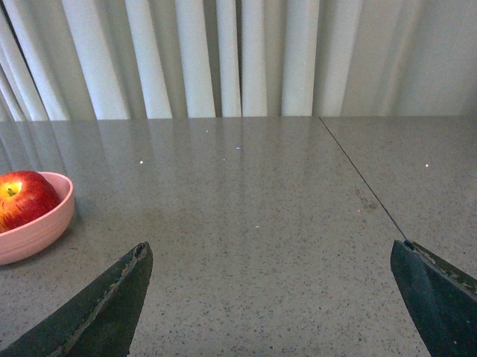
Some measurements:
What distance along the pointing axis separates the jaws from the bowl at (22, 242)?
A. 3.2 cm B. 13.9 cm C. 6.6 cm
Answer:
B
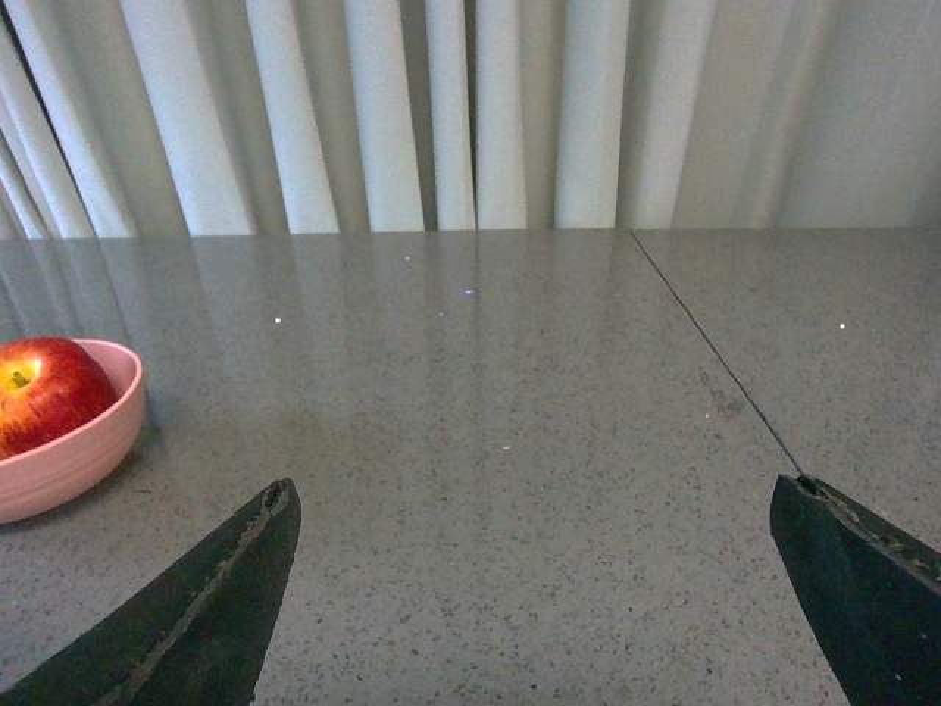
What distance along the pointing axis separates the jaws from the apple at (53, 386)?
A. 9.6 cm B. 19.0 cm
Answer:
B
